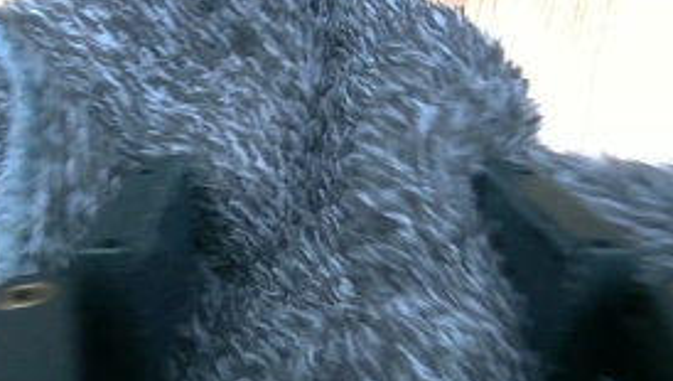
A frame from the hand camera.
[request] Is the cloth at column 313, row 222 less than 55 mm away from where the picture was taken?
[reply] no
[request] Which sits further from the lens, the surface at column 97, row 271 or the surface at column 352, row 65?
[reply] It would be the surface at column 352, row 65.
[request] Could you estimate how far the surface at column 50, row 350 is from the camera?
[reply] It's roughly 58 mm from the lens.
